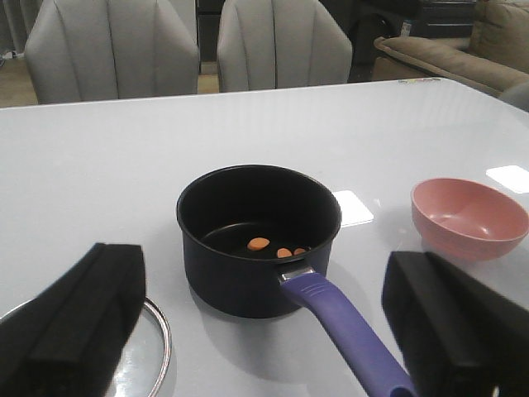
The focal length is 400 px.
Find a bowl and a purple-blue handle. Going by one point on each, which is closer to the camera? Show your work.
Bowl: pixel (467, 219), depth ≈ 54.2 cm
Purple-blue handle: pixel (381, 375), depth ≈ 25.5 cm
Depths: 25.5 < 54.2
Answer: purple-blue handle
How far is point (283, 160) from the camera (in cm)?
69.0
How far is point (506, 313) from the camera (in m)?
0.074
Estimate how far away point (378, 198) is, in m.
0.602
